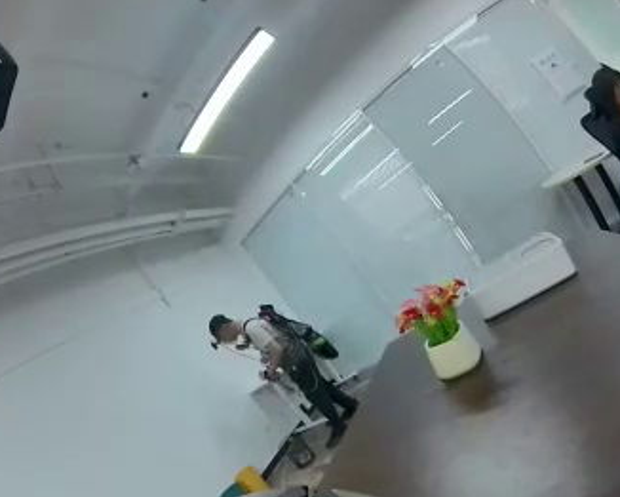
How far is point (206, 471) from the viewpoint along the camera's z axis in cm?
174.7

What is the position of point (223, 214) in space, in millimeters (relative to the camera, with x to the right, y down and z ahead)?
(-1066, -453, 3628)

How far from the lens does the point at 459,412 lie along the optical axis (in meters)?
0.382

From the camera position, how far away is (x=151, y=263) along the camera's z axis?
9.404ft

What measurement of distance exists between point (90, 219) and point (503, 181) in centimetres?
382.7

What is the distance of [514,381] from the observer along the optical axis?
14.14 inches

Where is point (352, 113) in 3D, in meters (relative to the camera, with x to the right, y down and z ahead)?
(0.423, -1.396, 3.000)

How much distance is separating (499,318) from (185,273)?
3.092 meters

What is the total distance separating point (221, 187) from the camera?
3.810m

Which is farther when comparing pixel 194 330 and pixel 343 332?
pixel 343 332

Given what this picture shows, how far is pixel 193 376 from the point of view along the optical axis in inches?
90.85

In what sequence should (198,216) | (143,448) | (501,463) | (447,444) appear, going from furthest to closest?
(198,216) → (143,448) → (447,444) → (501,463)

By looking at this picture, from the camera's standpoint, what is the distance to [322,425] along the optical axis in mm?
2417

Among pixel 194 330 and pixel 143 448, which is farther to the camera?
pixel 194 330

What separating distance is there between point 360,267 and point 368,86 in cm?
185.9

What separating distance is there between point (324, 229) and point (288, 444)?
7.662ft

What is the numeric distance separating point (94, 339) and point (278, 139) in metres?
2.757

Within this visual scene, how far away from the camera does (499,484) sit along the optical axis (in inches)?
8.14

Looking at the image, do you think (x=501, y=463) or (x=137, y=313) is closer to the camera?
(x=501, y=463)

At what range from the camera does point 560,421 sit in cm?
23.1

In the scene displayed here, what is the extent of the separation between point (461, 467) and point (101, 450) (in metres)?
2.302

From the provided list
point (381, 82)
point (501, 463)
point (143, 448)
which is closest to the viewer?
point (501, 463)

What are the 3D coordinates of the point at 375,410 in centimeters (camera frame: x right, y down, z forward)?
(15.7, 36.7, 58.0)
